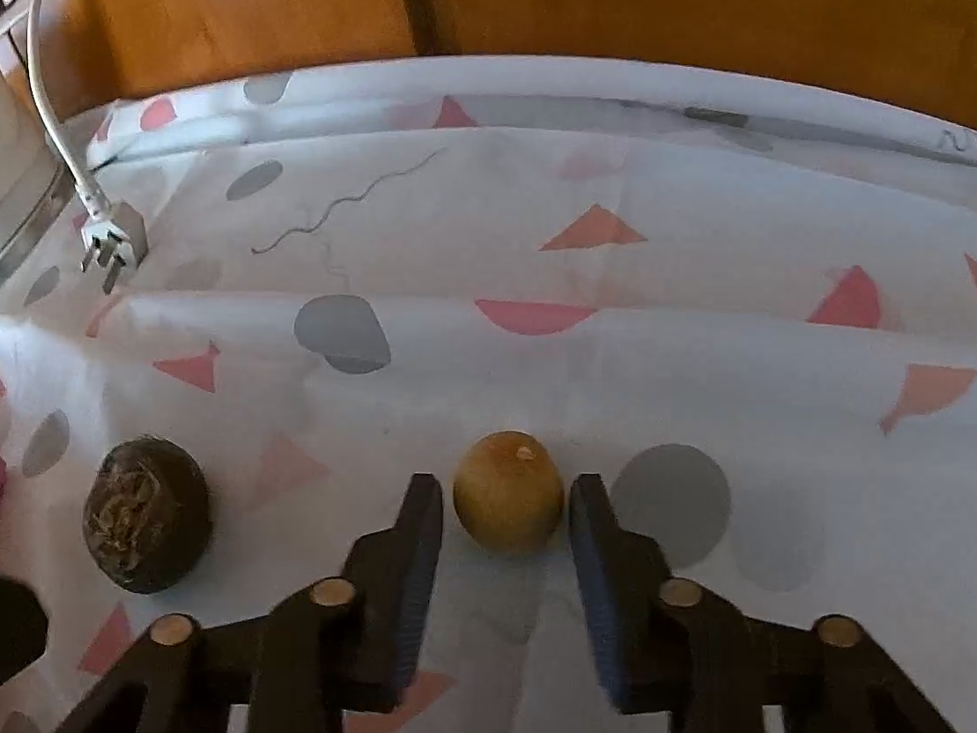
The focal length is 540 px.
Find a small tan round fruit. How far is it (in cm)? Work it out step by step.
Position in the image: (508, 494)
Endpoints: (508, 431), (508, 553)
Apparent size = 553 - 431 = 122 px
Real size ~ 2.8 cm
Depth = focal length * real size / apparent size = 540 * 2.8 / 122 = 12.4 cm
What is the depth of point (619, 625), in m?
0.073
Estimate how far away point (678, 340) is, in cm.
12.4
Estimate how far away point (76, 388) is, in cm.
15.7
